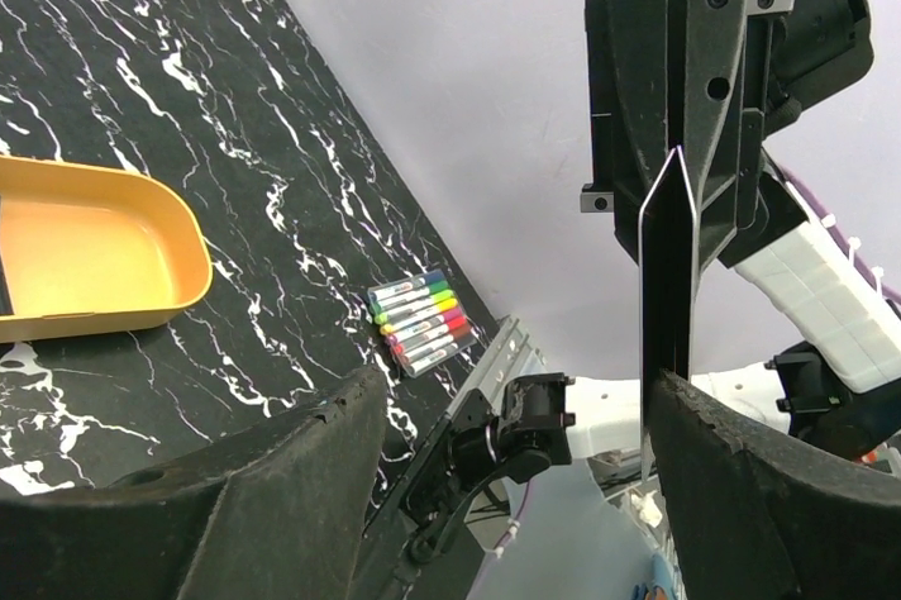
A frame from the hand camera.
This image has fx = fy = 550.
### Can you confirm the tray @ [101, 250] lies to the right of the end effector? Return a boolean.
false

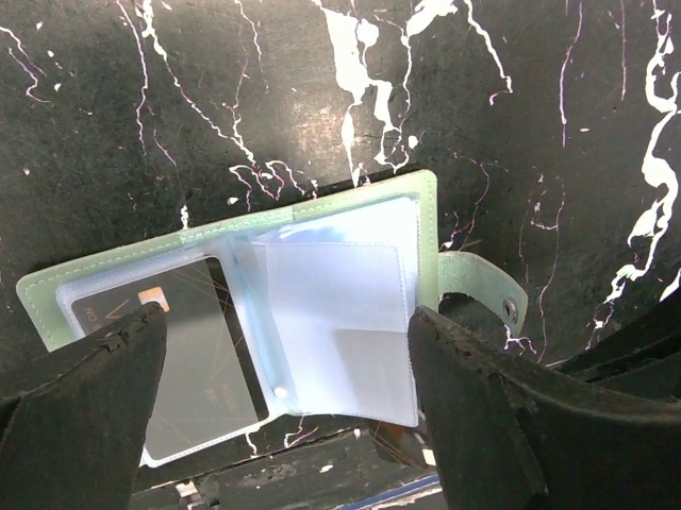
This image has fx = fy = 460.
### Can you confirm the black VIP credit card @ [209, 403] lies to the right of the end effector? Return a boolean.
false

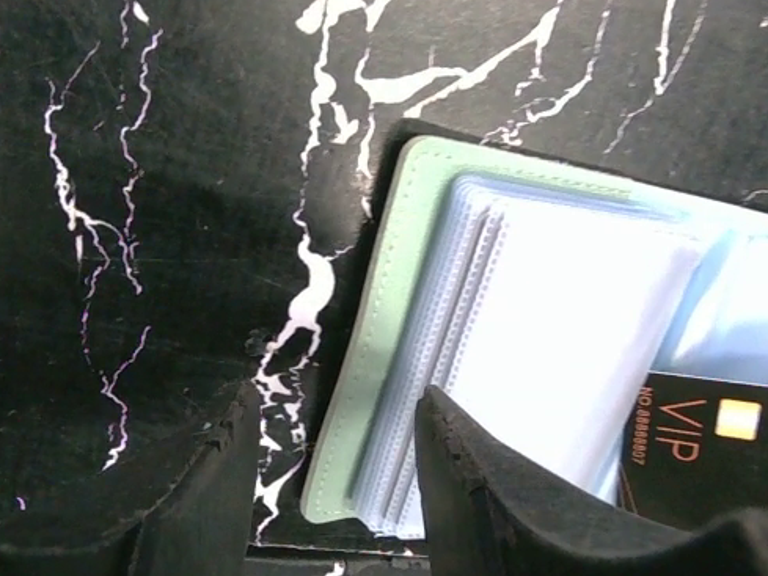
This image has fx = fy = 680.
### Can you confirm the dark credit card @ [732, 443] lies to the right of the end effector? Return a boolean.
true

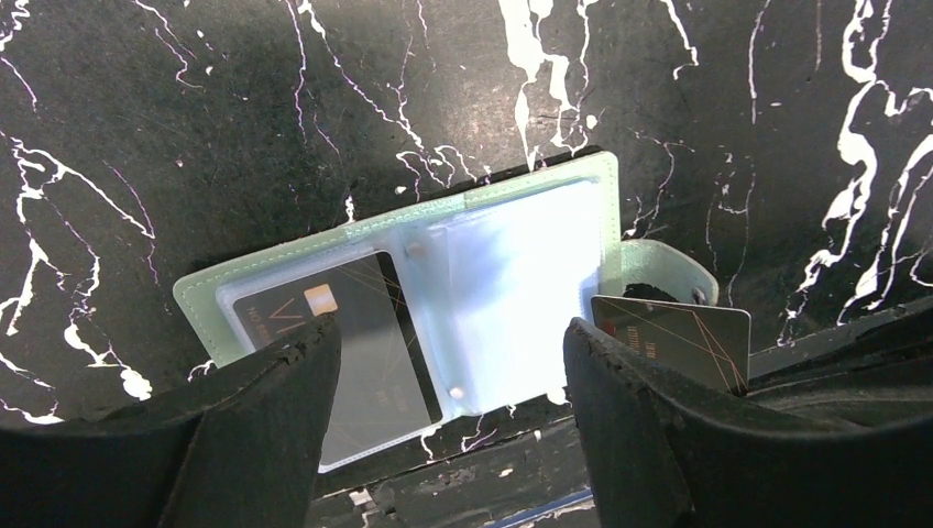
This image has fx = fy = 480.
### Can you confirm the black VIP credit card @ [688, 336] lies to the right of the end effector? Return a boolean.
true

